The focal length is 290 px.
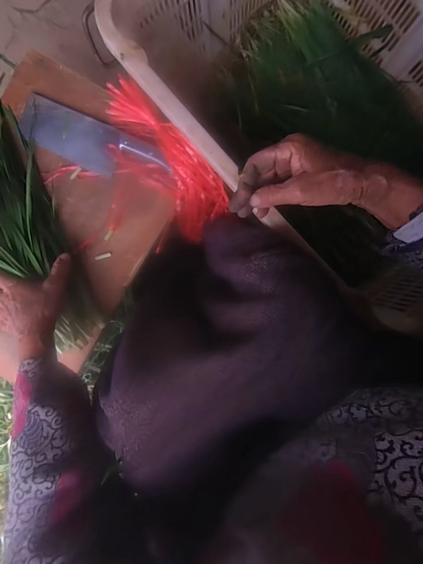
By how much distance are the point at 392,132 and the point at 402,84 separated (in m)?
0.10

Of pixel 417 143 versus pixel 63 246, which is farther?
pixel 417 143

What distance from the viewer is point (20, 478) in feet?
0.97

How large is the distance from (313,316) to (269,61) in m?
0.68

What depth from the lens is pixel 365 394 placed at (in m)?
0.25

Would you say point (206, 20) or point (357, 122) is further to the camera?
point (357, 122)

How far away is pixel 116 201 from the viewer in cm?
48.7

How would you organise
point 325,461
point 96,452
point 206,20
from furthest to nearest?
point 206,20 > point 96,452 > point 325,461

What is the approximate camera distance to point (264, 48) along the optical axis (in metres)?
0.67

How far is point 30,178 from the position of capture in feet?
1.54

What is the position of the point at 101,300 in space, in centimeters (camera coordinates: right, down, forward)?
(-18.7, 3.2, 49.1)

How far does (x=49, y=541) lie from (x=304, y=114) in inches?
33.08

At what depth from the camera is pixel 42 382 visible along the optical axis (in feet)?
1.14

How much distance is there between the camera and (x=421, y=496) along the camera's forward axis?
16.1cm

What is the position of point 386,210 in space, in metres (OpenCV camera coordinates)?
(0.179, -0.073, 0.295)

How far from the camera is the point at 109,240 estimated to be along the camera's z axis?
0.49 metres

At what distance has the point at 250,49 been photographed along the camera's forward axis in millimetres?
683

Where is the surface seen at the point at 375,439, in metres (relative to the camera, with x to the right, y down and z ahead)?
(0.116, 0.111, 0.204)

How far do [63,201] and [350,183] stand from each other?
0.44m

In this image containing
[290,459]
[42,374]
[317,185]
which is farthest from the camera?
[42,374]

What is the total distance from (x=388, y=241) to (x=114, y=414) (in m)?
0.34

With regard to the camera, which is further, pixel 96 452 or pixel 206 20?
pixel 206 20

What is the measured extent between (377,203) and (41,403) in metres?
0.42
